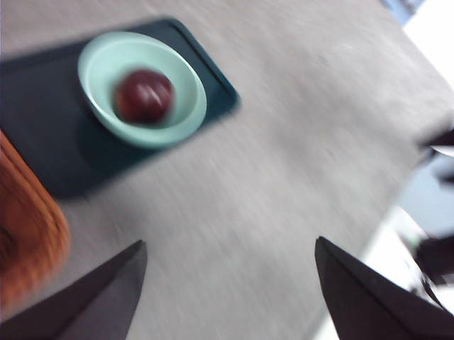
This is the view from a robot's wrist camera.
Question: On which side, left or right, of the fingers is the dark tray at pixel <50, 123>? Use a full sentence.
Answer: Relative to the gripper, the dark tray at pixel <50, 123> is on the left.

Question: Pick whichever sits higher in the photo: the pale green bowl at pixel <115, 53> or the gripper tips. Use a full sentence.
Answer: In the photo, the pale green bowl at pixel <115, 53> appears higher than the gripper tips.

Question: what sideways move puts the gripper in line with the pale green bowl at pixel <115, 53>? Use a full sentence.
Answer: In the left-right direction, the pale green bowl at pixel <115, 53> is displaced from the claw by 12.6 cm to the left.

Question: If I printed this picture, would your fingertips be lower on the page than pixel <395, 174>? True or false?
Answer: True.

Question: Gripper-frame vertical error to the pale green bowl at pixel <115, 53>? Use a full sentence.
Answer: In the gripper's own frame, the vertical correction needed to align with the pale green bowl at pixel <115, 53> is 6.7 cm up.

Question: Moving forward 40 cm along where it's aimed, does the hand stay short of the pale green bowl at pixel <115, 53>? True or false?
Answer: false

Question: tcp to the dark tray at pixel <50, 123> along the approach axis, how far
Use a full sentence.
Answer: The remaining forward travel before the fingers are even with the dark tray at pixel <50, 123> is 22.1 cm.

